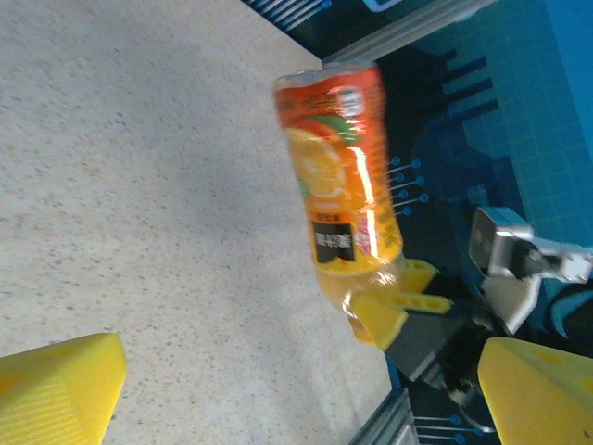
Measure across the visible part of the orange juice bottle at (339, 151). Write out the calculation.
Real size ≈ 14.2 cm
Edge pixels: (323, 69), (368, 290)
Apparent size = √((368 − 323)² + (290 − 69)²) = 226 px
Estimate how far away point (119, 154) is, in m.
0.330
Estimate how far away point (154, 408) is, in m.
0.301
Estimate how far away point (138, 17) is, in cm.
38.5
